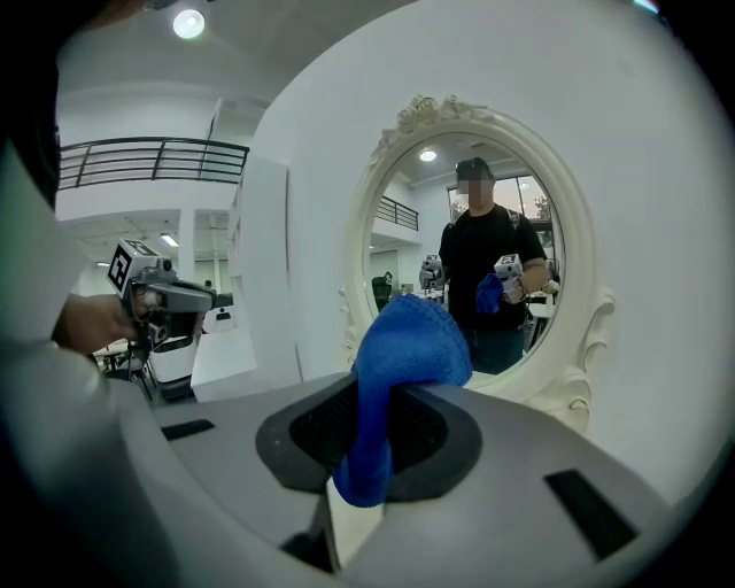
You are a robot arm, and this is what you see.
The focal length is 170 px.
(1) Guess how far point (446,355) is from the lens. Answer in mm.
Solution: Depth: 97 mm.
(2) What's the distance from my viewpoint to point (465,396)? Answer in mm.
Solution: Maybe 66 mm.
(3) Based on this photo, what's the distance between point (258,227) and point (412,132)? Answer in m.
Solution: Roughly 0.858 m in a straight line.
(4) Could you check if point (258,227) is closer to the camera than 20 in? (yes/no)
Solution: No.
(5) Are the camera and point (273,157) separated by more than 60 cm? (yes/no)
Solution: Yes.
